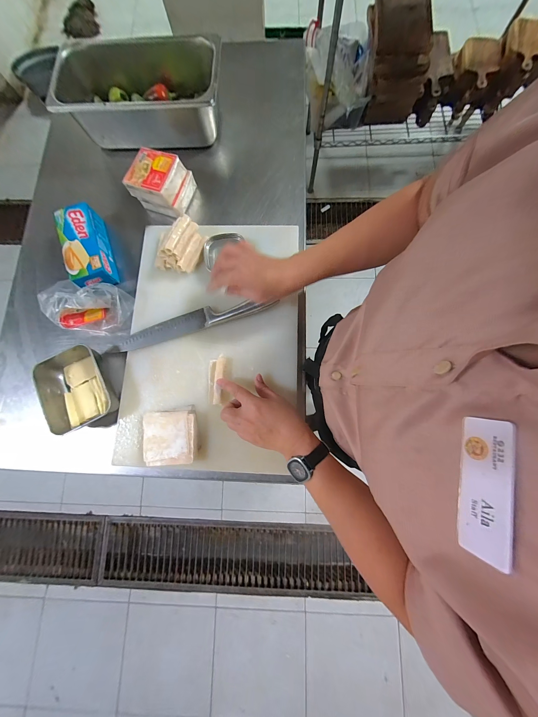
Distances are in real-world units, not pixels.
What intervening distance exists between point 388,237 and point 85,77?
740 millimetres

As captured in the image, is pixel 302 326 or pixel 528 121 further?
pixel 302 326

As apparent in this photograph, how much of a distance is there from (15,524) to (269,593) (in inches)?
53.45

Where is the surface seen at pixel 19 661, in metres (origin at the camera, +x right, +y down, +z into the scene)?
(-1.190, 1.443, 1.167)

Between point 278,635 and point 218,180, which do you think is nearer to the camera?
point 218,180

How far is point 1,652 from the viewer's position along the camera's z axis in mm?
1172

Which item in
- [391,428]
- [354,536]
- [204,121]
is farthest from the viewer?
[204,121]

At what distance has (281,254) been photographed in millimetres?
508

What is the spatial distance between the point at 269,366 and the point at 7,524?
1854mm

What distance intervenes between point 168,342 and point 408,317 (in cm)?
38.6

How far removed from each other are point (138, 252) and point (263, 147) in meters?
0.36

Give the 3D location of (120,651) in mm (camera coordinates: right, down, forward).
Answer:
(-697, 1375, 1150)

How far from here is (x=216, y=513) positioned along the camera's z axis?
1237 mm

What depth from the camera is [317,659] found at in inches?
44.99

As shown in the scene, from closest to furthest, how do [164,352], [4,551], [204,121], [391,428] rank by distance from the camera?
1. [391,428]
2. [164,352]
3. [204,121]
4. [4,551]

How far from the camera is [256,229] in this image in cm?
48.6

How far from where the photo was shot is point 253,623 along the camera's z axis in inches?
45.81

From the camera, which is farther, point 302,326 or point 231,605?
point 231,605

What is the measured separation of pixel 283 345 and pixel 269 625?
4.877 ft

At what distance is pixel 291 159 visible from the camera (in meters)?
0.53

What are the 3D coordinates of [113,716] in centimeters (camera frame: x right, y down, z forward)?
(-70.6, 162.6, 111.2)

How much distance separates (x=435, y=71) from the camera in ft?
3.96

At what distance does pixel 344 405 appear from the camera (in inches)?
11.87
